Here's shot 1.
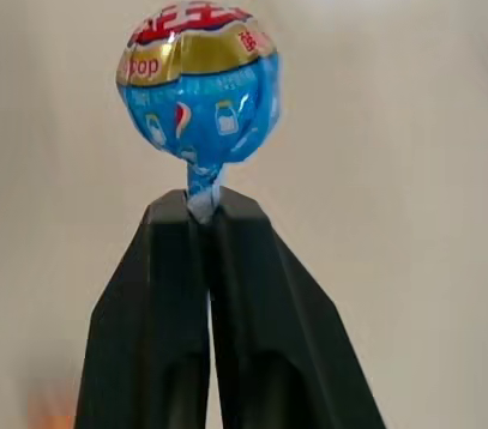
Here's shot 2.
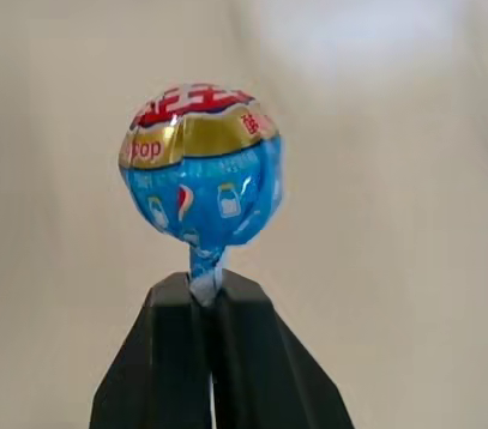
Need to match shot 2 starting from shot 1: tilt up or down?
up
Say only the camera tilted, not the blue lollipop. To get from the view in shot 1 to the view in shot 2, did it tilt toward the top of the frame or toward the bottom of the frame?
toward the top of the frame
